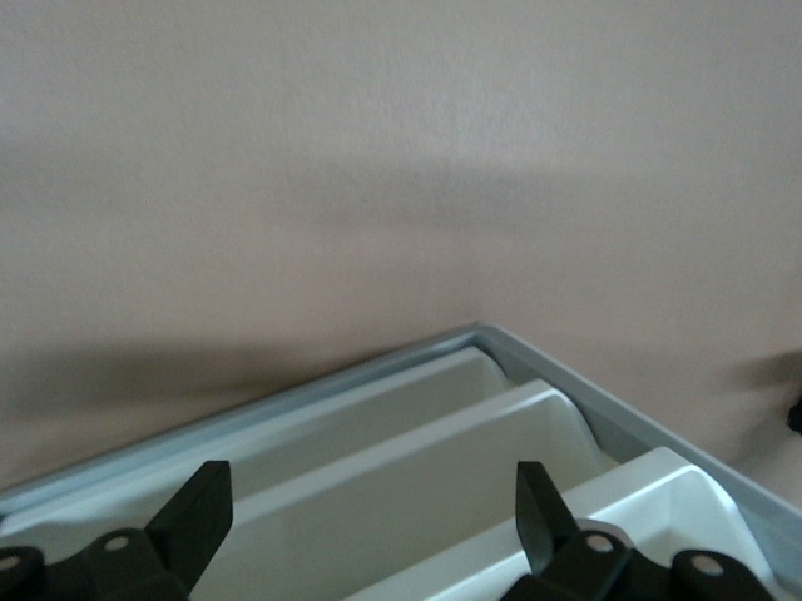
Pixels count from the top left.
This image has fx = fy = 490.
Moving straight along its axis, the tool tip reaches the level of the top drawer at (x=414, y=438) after 0.04 m.
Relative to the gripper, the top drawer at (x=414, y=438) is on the right.
